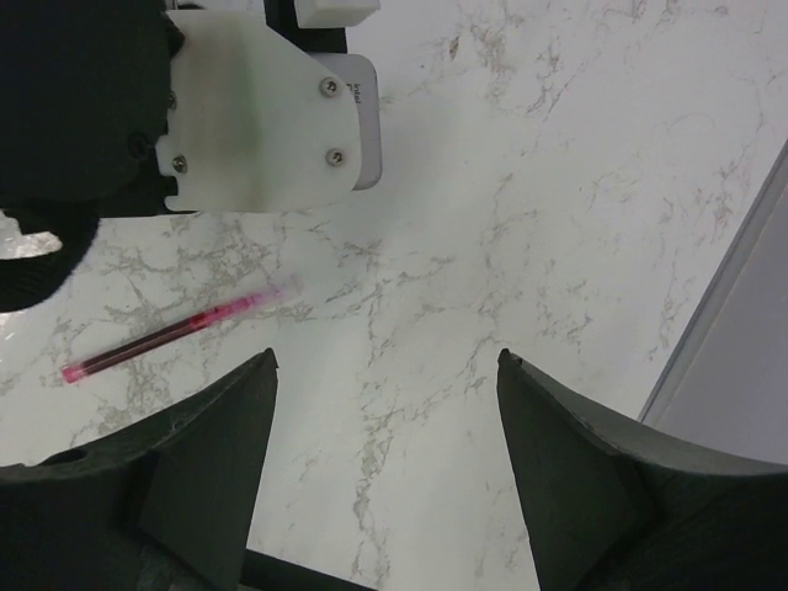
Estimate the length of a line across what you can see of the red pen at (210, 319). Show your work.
True size ≈ 14.5 cm
Endpoints: (64, 376), (299, 285)
Size in the image = √((299 - 64)² + (376 - 285)²) = 252 px
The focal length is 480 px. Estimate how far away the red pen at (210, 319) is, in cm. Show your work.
Distance from the camera = focal length × true size / size in the image = 480 × 14.5 / 252 = 27.6 cm
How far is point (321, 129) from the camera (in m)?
0.14
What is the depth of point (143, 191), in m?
0.16
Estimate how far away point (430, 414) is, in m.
0.34
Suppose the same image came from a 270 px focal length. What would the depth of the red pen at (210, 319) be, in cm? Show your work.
Distance from the camera = focal length × true size / size in the image = 270 × 14.5 / 252 = 15.5 cm
